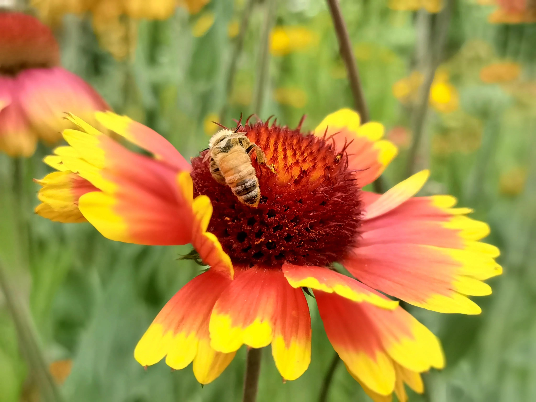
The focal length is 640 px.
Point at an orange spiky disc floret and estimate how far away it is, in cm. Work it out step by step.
Location: (286, 201)
Edge pixels: (214, 209), (358, 193)
Span in pixels = sqrt((358 - 214)^2 + (209 - 193)^2) = 145 px
True span: about 2.3 cm
Distance = focal length * true span / span in pixels = 640 * 2.3 / 145 = 10.2 cm
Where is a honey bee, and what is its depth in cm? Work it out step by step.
Location: (236, 164)
Edge pixels: (218, 131), (257, 205)
Span in pixels = sqrt((257 - 218)^2 + (205 - 131)^2) = 84 px
True span: about 1.2 cm
Distance = focal length * true span / span in pixels = 640 * 1.2 / 84 = 9.1 cm
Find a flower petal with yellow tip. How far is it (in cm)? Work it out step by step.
Location: (425, 254)
Edge pixels: (362, 237), (499, 273)
Span in pixels = sqrt((499 - 362)^2 + (273 - 237)^2) = 142 px
True span: about 2.2 cm
Distance = focal length * true span / span in pixels = 640 * 2.2 / 142 = 9.9 cm
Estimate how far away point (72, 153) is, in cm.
8.7
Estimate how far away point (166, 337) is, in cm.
8.4
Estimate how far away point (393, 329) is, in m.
0.087
